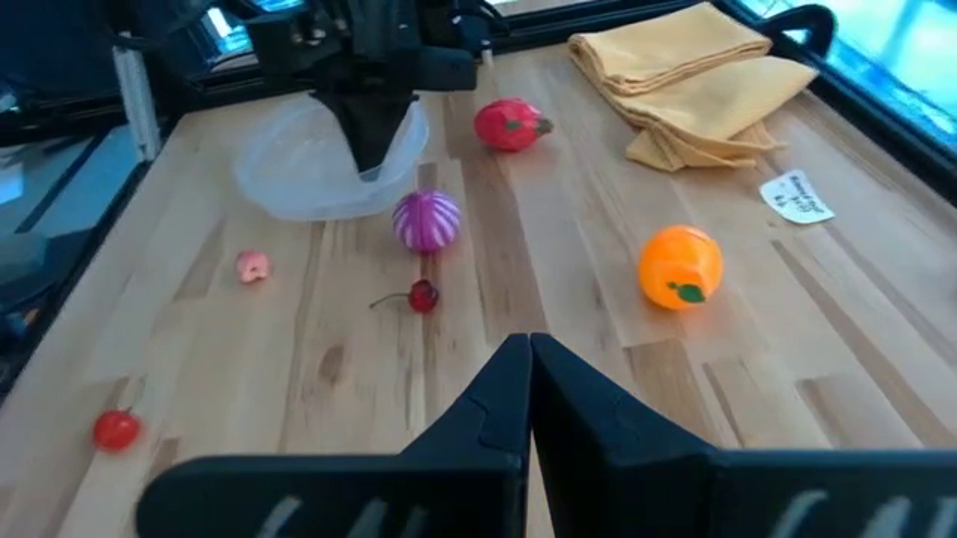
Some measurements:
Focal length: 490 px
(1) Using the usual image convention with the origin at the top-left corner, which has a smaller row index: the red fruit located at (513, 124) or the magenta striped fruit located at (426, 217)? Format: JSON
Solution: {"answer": "the red fruit"}
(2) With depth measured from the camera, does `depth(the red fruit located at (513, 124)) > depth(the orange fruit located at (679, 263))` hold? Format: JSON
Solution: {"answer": "yes"}
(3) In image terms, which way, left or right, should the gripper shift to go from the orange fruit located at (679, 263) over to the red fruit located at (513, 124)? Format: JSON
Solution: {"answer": "left"}
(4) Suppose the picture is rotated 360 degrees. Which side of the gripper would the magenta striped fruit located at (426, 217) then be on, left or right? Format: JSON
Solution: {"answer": "left"}
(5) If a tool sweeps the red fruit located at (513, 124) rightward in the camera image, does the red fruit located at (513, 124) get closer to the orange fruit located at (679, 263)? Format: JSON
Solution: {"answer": "yes"}
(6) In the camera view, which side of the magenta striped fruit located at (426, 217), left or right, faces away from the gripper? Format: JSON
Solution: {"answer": "left"}
